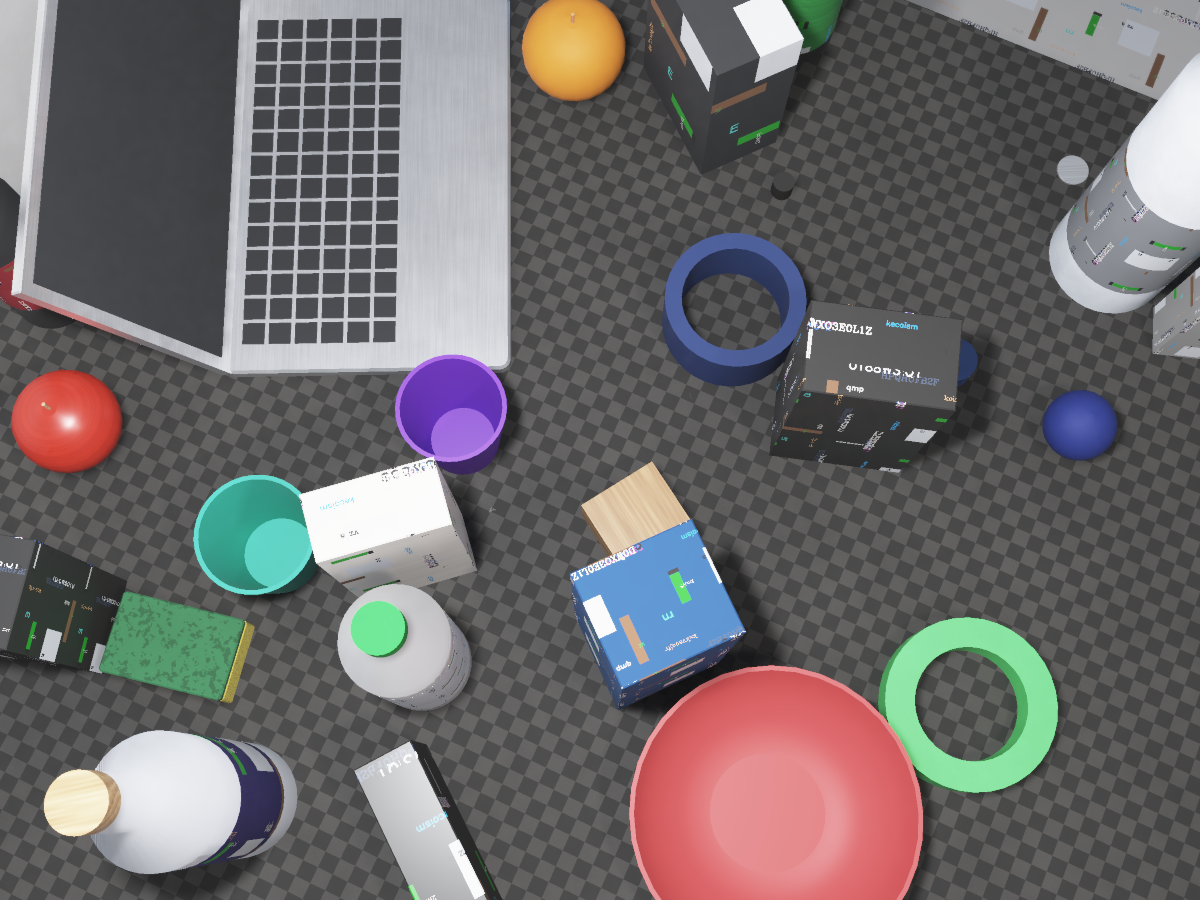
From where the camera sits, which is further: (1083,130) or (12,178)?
(12,178)

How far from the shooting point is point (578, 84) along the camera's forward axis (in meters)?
1.005

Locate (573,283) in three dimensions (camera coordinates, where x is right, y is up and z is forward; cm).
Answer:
(-2.0, 12.4, 101.8)

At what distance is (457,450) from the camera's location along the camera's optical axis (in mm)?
983

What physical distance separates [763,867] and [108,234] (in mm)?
602

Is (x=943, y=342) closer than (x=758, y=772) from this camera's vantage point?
Yes

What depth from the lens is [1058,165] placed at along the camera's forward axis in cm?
103.9

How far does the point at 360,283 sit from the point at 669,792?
0.425m

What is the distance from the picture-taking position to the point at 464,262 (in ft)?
3.311

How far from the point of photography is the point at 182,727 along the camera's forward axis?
93.9 cm

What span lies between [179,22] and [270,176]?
12.4 cm

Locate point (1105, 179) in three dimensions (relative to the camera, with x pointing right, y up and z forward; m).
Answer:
(0.336, 0.180, 0.911)

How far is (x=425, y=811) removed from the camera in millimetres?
843

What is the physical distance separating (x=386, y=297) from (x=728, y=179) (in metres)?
0.273

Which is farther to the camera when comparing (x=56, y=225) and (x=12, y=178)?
(x=12, y=178)

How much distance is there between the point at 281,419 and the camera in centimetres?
99.2

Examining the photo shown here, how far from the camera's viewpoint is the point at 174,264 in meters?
0.949
